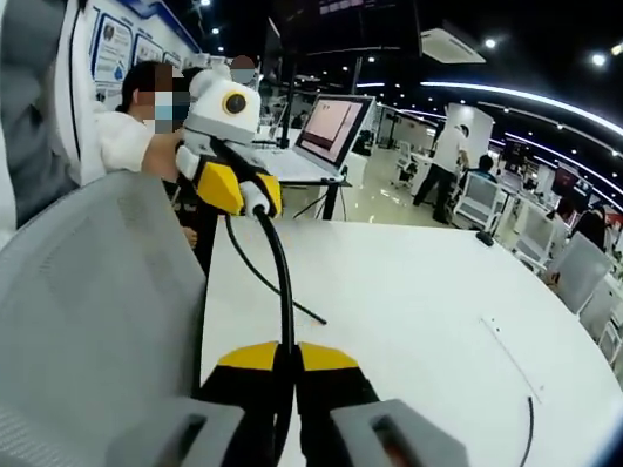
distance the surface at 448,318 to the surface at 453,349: 8.6 centimetres
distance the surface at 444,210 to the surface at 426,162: 89.8 centimetres
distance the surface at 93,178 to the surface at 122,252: 9.9 centimetres
